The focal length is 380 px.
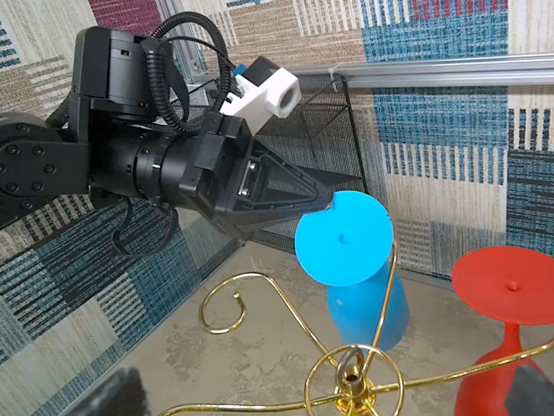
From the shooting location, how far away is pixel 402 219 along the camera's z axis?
0.72 meters

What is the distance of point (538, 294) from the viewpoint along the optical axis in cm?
21.8

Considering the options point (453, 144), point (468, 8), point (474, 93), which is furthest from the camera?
point (453, 144)

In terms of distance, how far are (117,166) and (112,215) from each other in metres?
0.52

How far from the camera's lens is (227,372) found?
26.72 inches

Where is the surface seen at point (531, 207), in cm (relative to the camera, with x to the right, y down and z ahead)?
(40.0, 0.0, 54.7)

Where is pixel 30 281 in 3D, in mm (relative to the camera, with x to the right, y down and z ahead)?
(-411, 113, 719)

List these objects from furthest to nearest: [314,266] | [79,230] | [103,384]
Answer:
1. [79,230]
2. [314,266]
3. [103,384]

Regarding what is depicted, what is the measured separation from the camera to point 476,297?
22.8 cm

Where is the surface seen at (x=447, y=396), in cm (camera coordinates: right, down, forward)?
(24.2, 24.6, 52.4)

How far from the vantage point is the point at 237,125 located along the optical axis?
11.38 inches

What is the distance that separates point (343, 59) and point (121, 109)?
423 mm

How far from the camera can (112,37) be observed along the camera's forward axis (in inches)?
11.64

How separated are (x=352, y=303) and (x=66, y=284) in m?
0.62

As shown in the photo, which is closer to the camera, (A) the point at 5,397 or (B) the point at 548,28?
(B) the point at 548,28

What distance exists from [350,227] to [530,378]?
204 millimetres

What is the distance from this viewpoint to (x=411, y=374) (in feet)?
1.86

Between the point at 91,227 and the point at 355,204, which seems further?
the point at 91,227

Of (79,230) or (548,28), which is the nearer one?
(548,28)

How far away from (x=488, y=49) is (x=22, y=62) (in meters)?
0.72

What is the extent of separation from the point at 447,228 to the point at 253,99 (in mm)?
490

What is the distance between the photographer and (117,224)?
0.81 metres

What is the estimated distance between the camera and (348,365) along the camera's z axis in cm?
23.5
